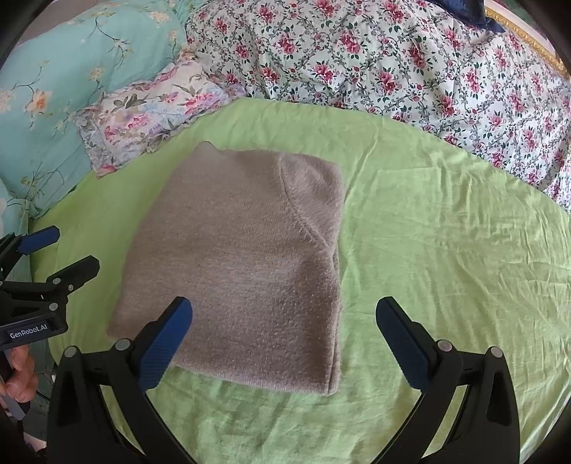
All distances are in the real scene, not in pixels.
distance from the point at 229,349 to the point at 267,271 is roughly seven centimetres
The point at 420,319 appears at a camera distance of nineteen centimetres.
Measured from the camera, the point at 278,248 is nineteen centimetres away.
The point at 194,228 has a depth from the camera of twenty centimetres.
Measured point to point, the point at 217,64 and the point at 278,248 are sixty-one centimetres apart.
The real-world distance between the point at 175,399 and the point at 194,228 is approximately seventeen centimetres.
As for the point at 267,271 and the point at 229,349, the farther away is the point at 267,271.
